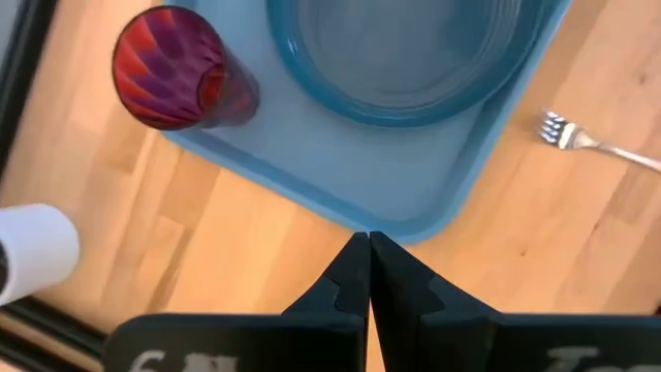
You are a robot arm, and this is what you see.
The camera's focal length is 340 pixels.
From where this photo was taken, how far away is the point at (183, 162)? 14.6 in or so.
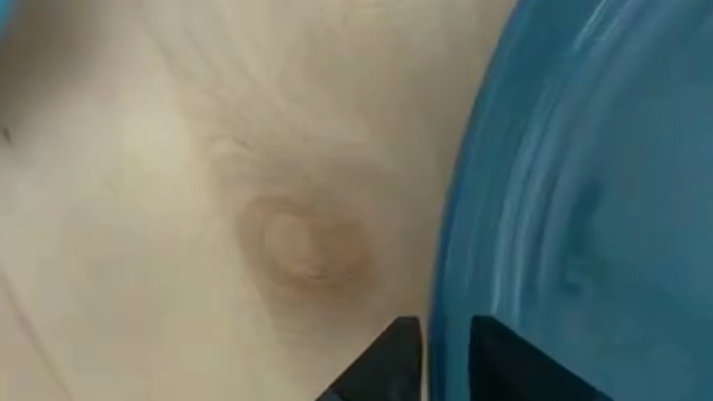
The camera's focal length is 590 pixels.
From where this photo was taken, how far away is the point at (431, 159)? 5.2 in or so.
